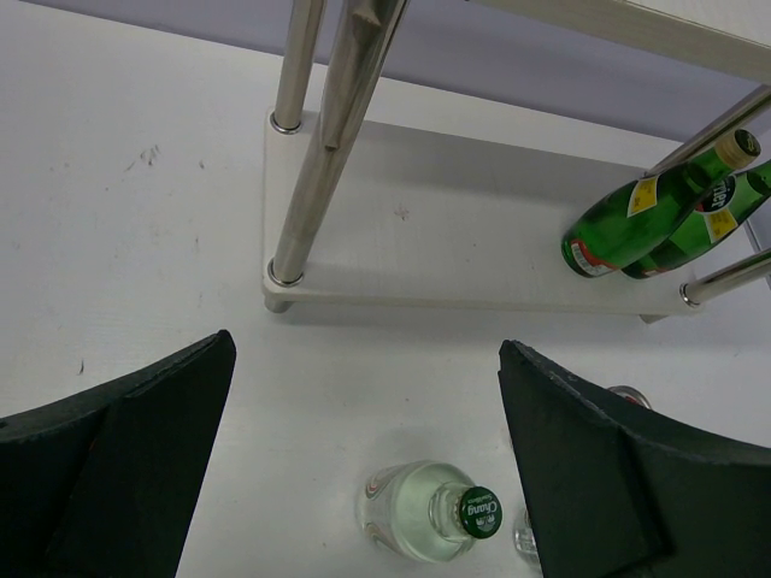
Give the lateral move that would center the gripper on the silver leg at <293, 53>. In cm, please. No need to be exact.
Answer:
Something like 7 cm to the left.
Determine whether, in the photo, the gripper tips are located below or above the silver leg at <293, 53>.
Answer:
In the photo, the gripper tips are below the silver leg at <293, 53>.
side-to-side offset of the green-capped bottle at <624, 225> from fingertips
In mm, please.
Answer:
It's 223 mm to the right.
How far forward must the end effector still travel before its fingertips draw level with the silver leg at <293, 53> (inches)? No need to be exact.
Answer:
Still 12 in.
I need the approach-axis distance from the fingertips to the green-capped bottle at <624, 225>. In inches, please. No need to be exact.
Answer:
Estimated 9 in.
